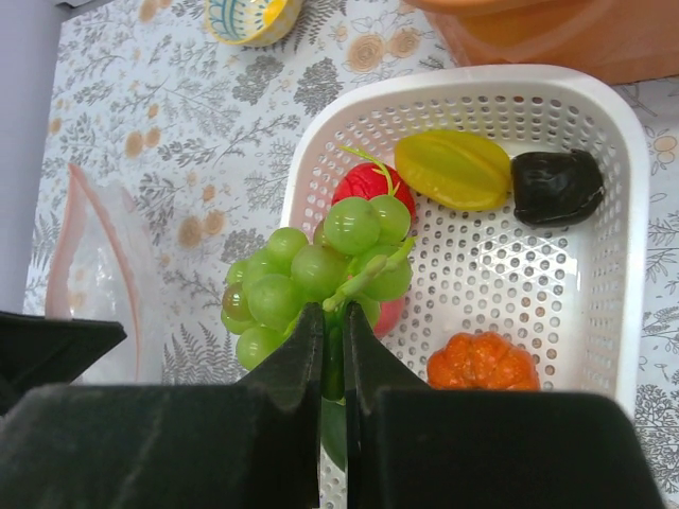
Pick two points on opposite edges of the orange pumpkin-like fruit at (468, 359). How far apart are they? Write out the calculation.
True size ≈ 7.0 cm
Endpoints: (429, 359), (533, 361)
Apparent size = sqrt((533 - 429)^2 + (361 - 359)^2) = 104 px
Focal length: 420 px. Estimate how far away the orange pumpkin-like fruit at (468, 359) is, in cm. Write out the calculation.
Distance = focal length * true size / apparent size = 420 * 7.0 / 104 = 28.3 cm
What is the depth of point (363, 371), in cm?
8.5
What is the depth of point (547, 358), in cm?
30.8
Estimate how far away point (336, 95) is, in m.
0.427
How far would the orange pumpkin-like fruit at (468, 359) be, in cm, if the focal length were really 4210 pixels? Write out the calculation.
Distance = focal length * true size / apparent size = 4210 * 7.0 / 104 = 283.4 cm
